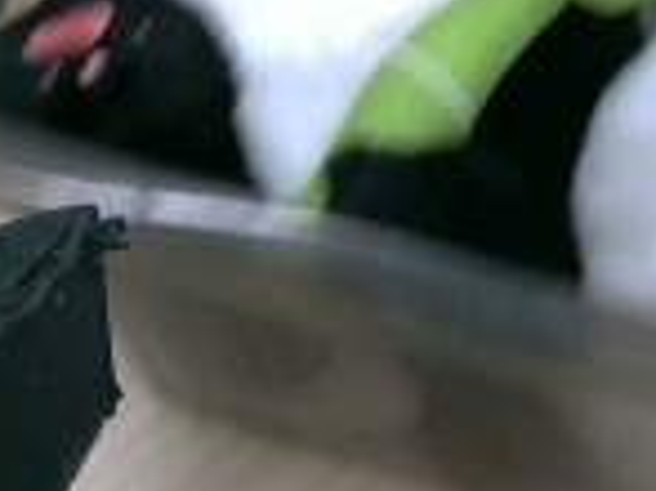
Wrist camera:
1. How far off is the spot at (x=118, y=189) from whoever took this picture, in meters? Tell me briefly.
About 0.146 m.
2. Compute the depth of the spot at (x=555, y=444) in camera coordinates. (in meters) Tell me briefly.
0.187 m or so.
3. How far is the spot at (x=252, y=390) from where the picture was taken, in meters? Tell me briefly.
Approximately 0.221 m.
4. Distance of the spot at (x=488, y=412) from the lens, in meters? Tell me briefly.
Depth: 0.182 m.
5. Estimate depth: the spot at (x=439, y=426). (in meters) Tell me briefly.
About 0.199 m from the camera.
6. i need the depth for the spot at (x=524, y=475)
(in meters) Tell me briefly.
I'd say 0.210 m.
